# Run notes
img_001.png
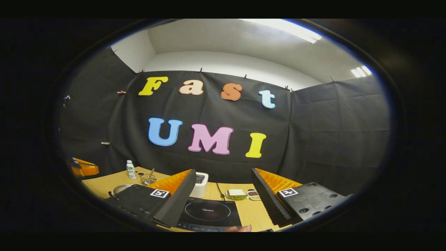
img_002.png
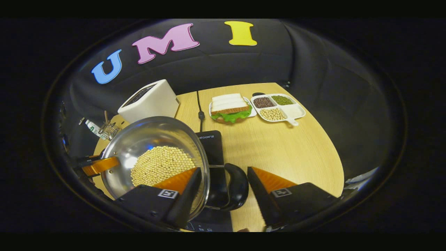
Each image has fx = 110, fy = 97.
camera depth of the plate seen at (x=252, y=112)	11.3 inches
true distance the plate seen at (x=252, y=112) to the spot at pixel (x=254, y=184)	9.1 inches
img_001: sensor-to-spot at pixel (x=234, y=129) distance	34.5 inches
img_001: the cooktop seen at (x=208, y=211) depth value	14.7 inches
